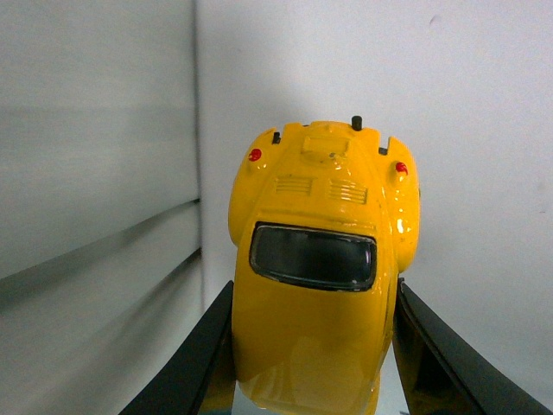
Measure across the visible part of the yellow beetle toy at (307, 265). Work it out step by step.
Physical size ~ 4.1 cm
Edges: (237, 265), (409, 265)
Apparent size = 409 - 237 = 172 px
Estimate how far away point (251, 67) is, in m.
0.175
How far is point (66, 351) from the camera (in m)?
0.122
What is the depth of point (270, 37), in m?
0.167
